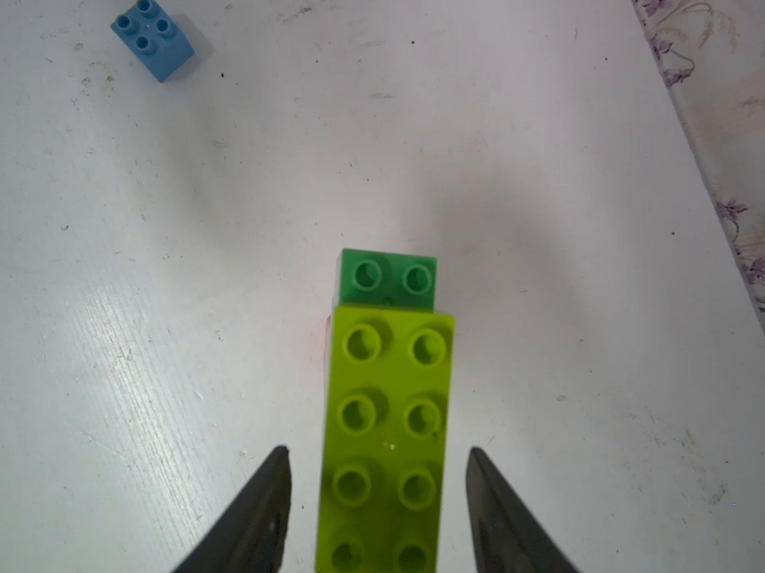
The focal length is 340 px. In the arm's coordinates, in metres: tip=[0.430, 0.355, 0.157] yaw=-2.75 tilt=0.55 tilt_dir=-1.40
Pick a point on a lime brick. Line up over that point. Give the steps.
Lime brick: at (386, 424)
Spot straight below the gripper: (373, 468)
Error right in the image: about 0.002 m
Error up in the image: about 0.014 m
Image right, in the arm's axes = (cos(yaw), sin(yaw)) = (cos(-2.75), sin(-2.75)) = (-0.924, -0.382)
Image up, in the arm's axes = (-sin(yaw), cos(yaw)) = (0.382, -0.924)
Move = error right * image right + error up * image up = 0.002 * (-0.924, -0.382) + 0.014 * (0.382, -0.924) = (0.004, -0.014) m
New position = tip + move = (0.430, 0.355) + (0.004, -0.014) = (0.434, 0.341) m
Distance to move = sqrt(0.004^2 + (-0.014)^2) = 0.015 m
Lined up before the move (within 0.02 m)? 0.015 < 0.02, so yes
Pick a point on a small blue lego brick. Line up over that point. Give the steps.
Small blue lego brick: at (152, 38)
Spot straight below the gripper: (373, 468)
Error right in the image: about -0.127 m
Error up in the image: about 0.200 m
Image right, in the arm's axes = (cos(yaw), sin(yaw)) = (cos(-2.75), sin(-2.75)) = (-0.924, -0.382)
Image up, in the arm's axes = (-sin(yaw), cos(yaw)) = (0.382, -0.924)
Move = error right * image right + error up * image up = -0.127 * (-0.924, -0.382) + 0.200 * (0.382, -0.924) = (0.194, -0.136) m
New position = tip + move = (0.430, 0.355) + (0.194, -0.136) = (0.624, 0.219) m
Distance to move = sqrt(0.194^2 + (-0.136)^2) = 0.237 m
Lined up before the move (within 0.02 m)? 0.237 >= 0.02, so no
